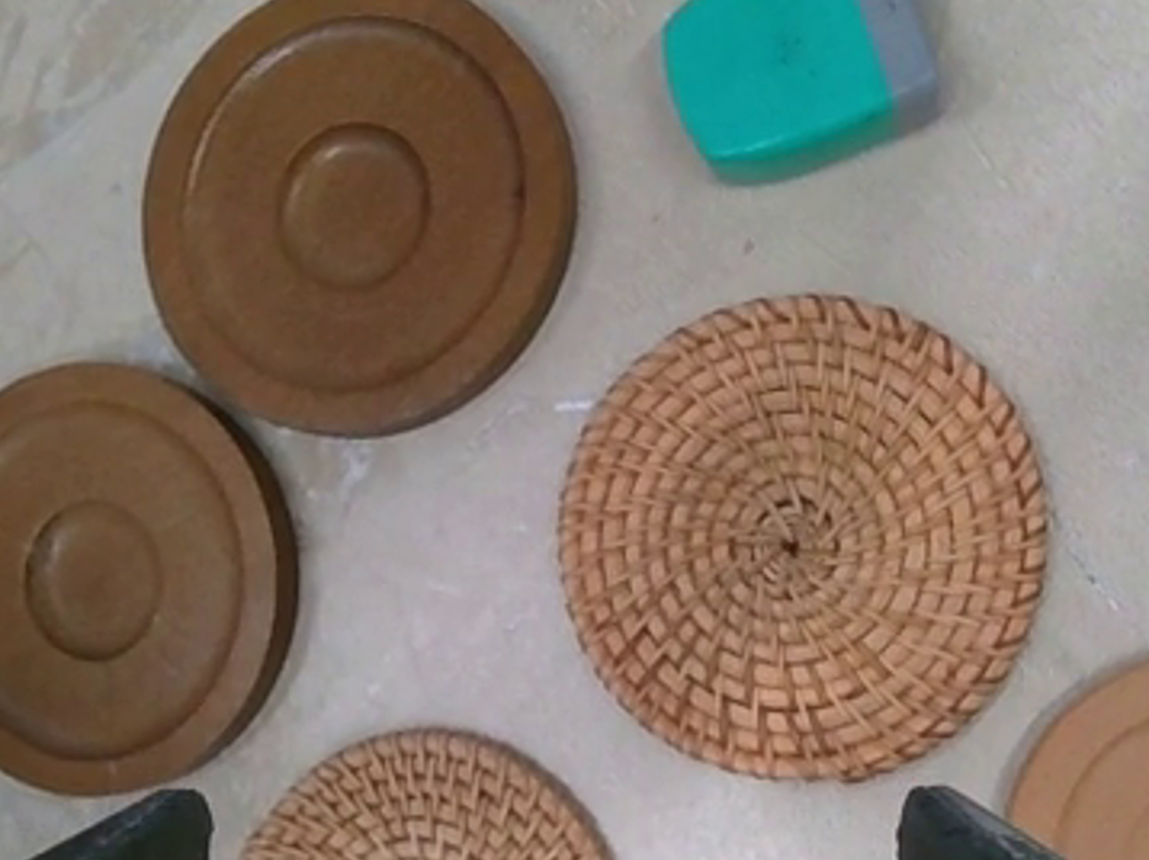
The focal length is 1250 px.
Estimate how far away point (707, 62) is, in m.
0.265
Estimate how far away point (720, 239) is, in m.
0.285
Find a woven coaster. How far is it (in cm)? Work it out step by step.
Pixel: (807, 498)
Edges: (560, 537), (1044, 537)
Apparent span = 1044 - 560 = 484 px
True span ~ 10.7 cm
Distance = focal length * true span / apparent span = 1250 * 10.7 / 484 = 27.6 cm
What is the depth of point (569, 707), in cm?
29.4
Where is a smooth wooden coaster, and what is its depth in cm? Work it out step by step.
Pixel: (101, 547)
Edges: (101, 367), (101, 794)
Apparent span = 794 - 367 = 427 px
True span ~ 10.7 cm
Distance = focal length * true span / apparent span = 1250 * 10.7 / 427 = 31.3 cm
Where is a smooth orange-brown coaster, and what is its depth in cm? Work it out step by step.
Pixel: (364, 162)
Edges: (198, 368), (518, 48)
Apparent span = sqrt((518 - 198)**2 + (368 - 48)**2) = 453 px
True span ~ 10.8 cm
Distance = focal length * true span / apparent span = 1250 * 10.8 / 453 = 29.8 cm
